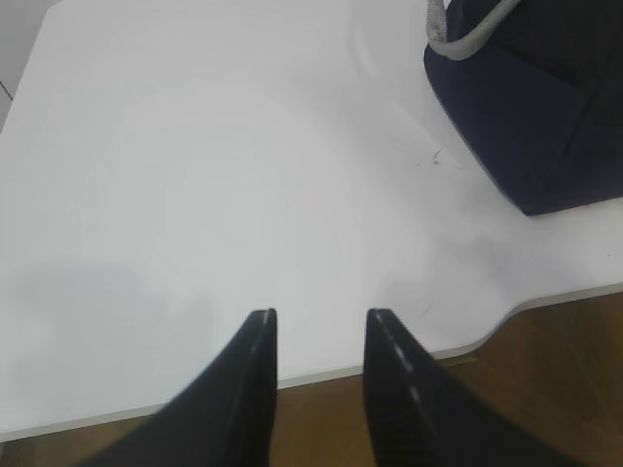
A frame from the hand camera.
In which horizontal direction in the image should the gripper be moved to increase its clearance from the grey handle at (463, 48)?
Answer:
Left
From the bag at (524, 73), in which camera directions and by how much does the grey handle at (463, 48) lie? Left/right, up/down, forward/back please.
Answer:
3.3 centimetres to the left / 2.6 centimetres up / 2.4 centimetres forward
